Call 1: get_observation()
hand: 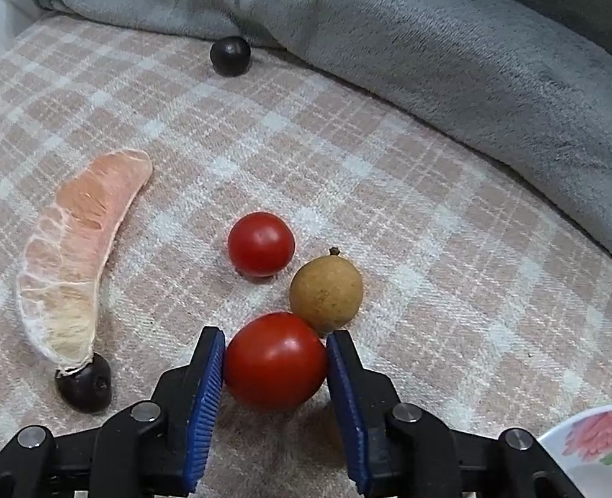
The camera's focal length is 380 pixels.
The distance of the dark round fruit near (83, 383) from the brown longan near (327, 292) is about 9.3 cm.
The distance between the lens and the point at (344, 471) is 12.4 cm.
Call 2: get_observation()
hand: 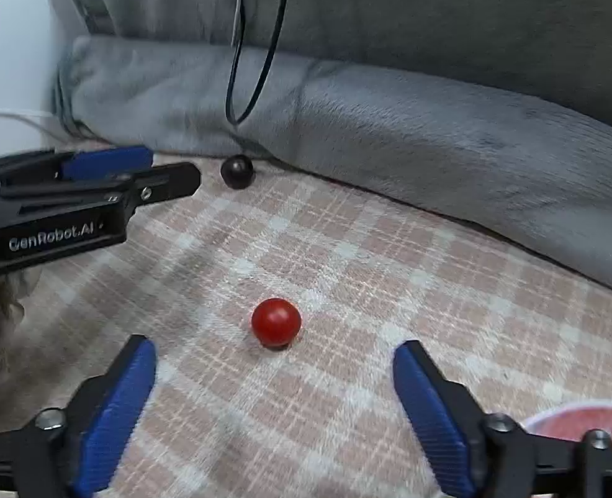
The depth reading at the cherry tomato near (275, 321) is 18.8 cm.
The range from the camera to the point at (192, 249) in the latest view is 24.1 cm.
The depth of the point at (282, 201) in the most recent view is 25.6 cm.
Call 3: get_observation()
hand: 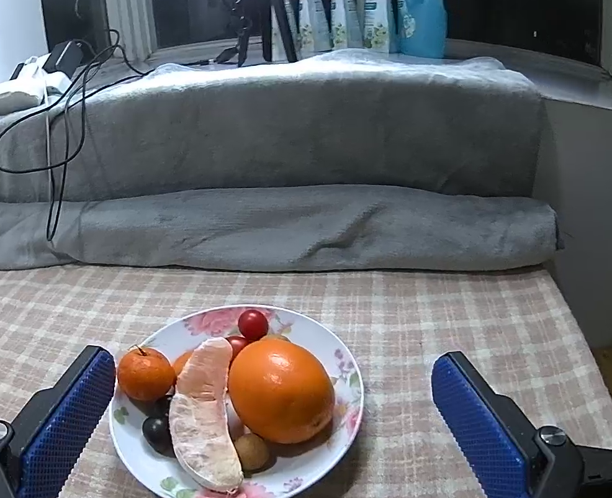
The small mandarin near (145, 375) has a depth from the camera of 22.8 cm.
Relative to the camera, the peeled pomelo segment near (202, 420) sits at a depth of 21.7 cm.
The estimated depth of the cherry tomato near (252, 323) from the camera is 29.1 cm.
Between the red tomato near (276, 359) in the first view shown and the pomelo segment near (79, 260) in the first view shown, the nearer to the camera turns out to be the red tomato.
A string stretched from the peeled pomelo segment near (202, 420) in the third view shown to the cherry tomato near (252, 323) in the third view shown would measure 9.2 cm.
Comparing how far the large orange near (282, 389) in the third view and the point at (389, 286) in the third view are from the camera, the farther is the point at (389, 286) in the third view.
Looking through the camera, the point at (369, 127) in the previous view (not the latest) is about 21.6 cm away.
